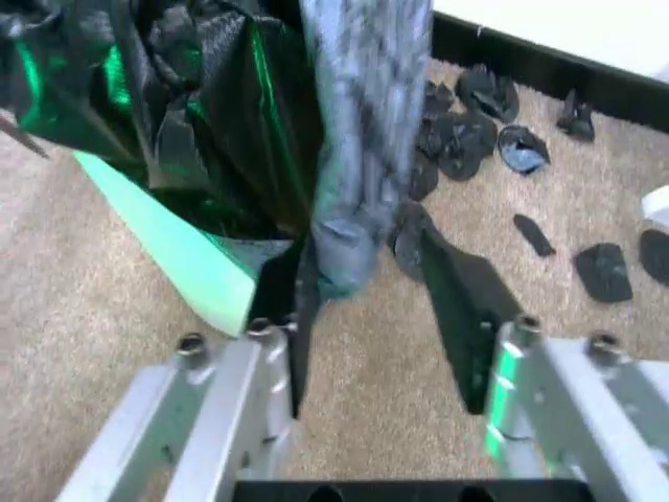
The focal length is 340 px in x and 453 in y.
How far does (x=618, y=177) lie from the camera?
0.462m

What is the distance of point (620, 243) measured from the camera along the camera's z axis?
42.2cm

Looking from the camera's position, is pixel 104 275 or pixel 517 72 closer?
pixel 104 275

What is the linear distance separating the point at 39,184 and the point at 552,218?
2.087 ft

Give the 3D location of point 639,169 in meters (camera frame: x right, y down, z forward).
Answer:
(0.432, -0.088, 0.469)

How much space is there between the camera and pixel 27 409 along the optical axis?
1.045ft

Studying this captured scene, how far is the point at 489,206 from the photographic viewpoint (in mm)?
433

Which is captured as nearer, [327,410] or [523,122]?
[327,410]

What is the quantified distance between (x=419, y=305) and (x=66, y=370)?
0.367m

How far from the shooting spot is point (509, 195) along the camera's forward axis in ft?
1.447

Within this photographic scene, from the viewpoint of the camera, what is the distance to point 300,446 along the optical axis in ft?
1.052

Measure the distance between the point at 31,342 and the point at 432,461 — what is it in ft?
1.334

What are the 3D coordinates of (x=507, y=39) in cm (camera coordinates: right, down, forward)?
(25.5, -23.1, 48.3)

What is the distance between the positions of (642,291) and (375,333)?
324mm

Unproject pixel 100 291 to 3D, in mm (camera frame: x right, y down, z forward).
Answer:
(-248, 30, 364)

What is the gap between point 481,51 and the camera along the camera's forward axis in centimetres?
50.4

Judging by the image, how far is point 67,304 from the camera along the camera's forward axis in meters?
0.357

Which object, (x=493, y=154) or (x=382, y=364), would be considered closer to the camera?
(x=382, y=364)

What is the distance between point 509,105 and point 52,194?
612 mm

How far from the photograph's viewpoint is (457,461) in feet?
1.047

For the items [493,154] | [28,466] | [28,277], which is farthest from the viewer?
[493,154]

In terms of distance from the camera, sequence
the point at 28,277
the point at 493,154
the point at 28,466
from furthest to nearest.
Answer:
1. the point at 493,154
2. the point at 28,277
3. the point at 28,466

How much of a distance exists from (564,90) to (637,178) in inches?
5.25
